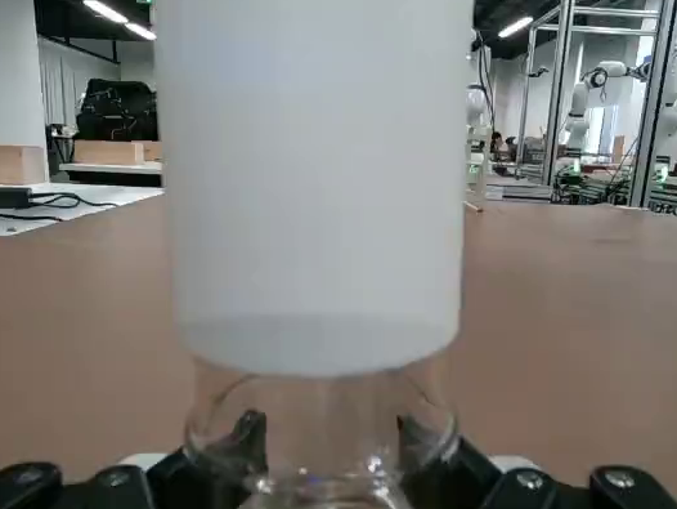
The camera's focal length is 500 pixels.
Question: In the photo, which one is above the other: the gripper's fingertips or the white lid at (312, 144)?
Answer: The white lid at (312, 144).

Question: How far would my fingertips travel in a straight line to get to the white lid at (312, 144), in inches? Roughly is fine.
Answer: 4in.

